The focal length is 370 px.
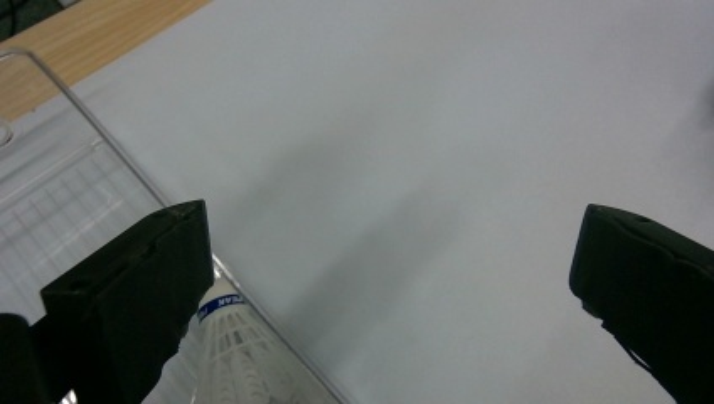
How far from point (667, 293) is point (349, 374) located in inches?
6.62

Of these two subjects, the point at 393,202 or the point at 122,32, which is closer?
the point at 393,202

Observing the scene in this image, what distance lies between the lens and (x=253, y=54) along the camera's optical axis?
274mm

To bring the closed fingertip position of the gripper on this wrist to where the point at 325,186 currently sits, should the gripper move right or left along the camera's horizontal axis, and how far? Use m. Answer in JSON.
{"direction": "left", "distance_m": 0.030}

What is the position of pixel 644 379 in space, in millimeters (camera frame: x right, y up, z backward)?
(164, -101, -208)

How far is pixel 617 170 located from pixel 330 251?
0.686 feet

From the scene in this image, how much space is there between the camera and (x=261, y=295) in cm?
21.3

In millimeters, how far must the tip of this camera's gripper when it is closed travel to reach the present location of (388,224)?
120

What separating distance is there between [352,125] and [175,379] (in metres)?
0.188

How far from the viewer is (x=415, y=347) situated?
0.208 m

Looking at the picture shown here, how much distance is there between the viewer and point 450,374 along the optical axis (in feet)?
0.667

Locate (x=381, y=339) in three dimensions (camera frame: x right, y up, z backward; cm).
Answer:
(1.4, -7.8, -20.8)

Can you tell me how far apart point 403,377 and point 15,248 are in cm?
23.7

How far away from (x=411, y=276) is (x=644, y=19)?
1.015 ft

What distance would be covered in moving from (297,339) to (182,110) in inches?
6.83

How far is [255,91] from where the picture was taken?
0.863ft

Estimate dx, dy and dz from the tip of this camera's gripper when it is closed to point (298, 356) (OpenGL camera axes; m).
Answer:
(-0.042, -0.078, -0.089)

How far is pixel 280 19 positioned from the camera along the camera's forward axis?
11.35 inches

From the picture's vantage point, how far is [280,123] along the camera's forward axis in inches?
10.04

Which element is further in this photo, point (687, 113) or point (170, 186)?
point (687, 113)

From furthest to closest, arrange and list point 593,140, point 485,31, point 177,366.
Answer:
point 485,31 > point 593,140 > point 177,366

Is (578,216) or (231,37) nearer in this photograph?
(578,216)

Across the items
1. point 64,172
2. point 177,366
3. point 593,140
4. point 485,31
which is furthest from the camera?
point 485,31

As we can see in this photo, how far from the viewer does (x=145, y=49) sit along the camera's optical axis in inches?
10.64

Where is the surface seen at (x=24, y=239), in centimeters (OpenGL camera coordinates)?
(-19.8, -2.2, -21.5)

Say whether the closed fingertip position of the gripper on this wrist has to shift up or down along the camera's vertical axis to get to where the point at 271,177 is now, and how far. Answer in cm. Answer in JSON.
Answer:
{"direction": "up", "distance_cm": 2.4}

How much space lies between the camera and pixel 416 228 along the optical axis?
23.4 cm
